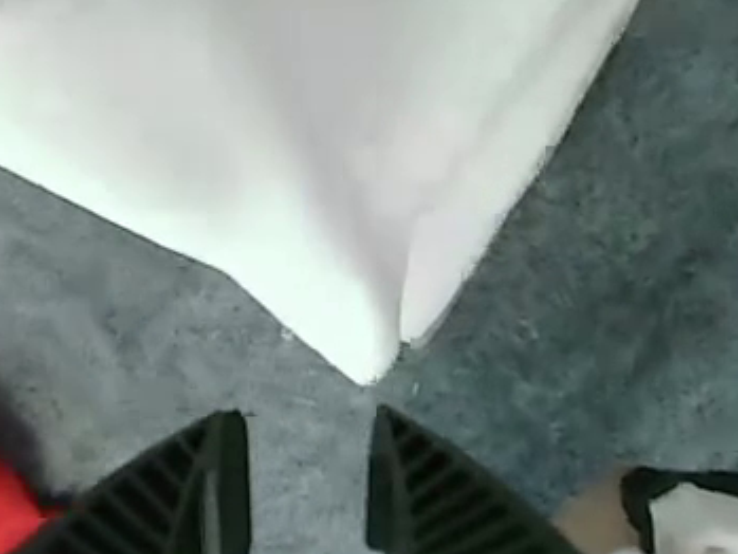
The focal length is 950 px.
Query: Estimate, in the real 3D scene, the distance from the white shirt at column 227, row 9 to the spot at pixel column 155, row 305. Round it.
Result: 6cm
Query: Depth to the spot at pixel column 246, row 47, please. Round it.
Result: 16cm
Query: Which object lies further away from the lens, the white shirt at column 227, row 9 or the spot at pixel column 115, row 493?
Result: the white shirt at column 227, row 9
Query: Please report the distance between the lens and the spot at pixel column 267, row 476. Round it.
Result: 20cm
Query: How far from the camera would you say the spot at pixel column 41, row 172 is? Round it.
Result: 17cm
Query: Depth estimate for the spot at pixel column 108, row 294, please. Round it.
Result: 18cm
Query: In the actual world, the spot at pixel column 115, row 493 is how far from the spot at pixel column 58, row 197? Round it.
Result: 8cm
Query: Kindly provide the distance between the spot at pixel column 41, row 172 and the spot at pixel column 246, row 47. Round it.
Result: 4cm
